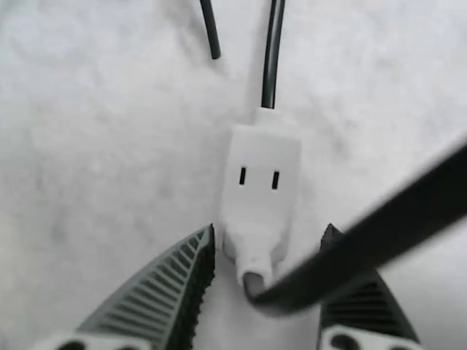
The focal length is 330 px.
Q: If I'm looking through this camera, how far away is the plug? Round it.
A: 0.11 meters
Q: What is the longest measurement of the plug? Round it.
A: 0.06 meters
Q: Would you say the plug is wider than 0.04 meters?
A: No
